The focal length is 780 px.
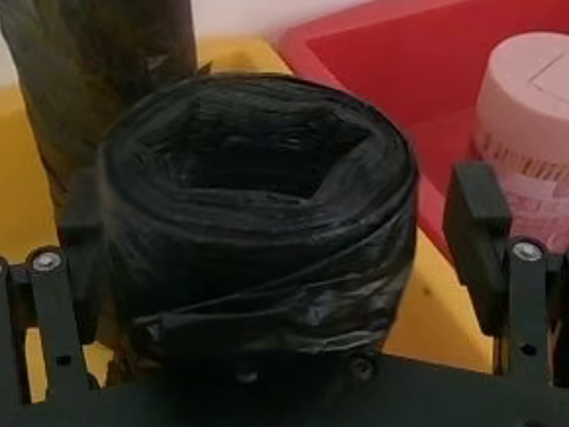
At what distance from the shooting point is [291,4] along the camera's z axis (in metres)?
0.309

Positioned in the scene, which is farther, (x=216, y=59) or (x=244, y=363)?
(x=216, y=59)

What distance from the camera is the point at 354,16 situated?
0.322 meters

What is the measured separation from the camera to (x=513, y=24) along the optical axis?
362 mm

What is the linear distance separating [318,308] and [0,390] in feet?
0.177

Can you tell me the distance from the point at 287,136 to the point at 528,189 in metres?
0.166

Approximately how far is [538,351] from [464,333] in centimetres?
8.0

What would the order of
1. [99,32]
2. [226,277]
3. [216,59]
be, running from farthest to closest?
[216,59], [99,32], [226,277]

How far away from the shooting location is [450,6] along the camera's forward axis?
1.099ft

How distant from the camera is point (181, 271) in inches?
5.01

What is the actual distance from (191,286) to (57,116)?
3.38 inches

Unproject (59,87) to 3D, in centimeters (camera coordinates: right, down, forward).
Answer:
(-5.5, -3.1, 18.5)

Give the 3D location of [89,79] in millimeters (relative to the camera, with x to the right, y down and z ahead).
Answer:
(-47, -32, 181)

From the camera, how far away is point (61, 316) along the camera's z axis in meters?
0.139

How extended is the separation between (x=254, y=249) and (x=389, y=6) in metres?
0.233

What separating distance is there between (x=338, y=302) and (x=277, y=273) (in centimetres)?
1.2

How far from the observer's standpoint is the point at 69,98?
0.187 metres

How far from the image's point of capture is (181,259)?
0.126 m

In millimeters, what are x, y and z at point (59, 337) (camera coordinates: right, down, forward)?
(-39, 21, 135)

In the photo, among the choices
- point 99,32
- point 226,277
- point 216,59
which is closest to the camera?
point 226,277

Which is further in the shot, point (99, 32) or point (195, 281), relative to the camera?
point (99, 32)

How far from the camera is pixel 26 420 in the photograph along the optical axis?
11.3 cm
